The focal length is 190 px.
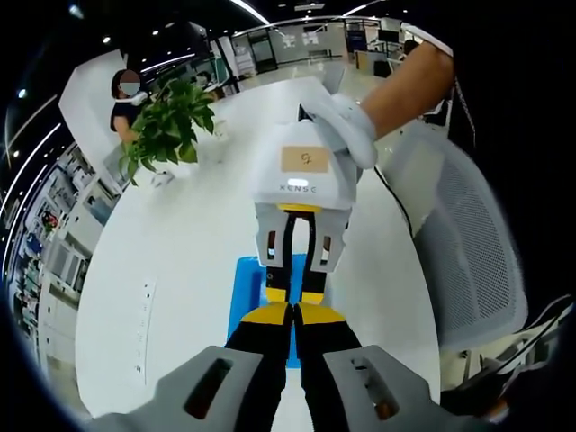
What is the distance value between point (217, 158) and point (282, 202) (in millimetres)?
627

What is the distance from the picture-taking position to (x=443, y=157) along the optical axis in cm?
27.0

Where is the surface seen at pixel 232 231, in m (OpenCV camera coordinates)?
(-0.132, 0.031, 0.407)

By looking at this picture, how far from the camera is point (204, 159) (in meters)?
0.656

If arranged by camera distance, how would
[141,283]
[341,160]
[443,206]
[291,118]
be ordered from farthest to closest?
[291,118], [141,283], [443,206], [341,160]

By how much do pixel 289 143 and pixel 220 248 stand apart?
0.341 meters

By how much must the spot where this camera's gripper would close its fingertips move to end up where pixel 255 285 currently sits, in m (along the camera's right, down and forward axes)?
(-0.069, 0.062, 0.200)

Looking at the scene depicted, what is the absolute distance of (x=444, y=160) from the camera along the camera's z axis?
0.885ft

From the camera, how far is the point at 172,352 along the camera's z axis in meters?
0.250

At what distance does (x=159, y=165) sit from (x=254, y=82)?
489.9 cm

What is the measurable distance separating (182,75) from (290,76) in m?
3.418

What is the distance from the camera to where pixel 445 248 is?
10.51 inches

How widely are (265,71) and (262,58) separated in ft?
1.617

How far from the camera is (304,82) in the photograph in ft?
3.799

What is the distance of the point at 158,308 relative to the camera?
12.42 inches

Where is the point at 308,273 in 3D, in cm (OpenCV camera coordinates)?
(1.5, 5.2, 17.3)

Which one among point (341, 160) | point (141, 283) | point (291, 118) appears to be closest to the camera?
point (341, 160)

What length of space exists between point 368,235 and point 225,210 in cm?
33.6

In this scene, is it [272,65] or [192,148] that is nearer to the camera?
[192,148]

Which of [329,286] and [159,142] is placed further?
[159,142]

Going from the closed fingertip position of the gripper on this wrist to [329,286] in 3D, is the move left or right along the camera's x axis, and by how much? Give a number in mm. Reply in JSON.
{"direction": "right", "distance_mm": 58}

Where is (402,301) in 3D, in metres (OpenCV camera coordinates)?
(0.177, 0.135, 0.246)

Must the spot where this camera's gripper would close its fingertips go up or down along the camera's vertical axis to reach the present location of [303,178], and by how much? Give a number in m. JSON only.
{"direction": "up", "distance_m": 0.079}

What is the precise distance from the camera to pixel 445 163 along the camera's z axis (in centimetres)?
26.9

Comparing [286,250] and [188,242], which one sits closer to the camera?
[286,250]

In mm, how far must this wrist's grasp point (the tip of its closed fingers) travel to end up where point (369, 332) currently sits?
199

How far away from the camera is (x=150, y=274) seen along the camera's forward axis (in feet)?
1.235
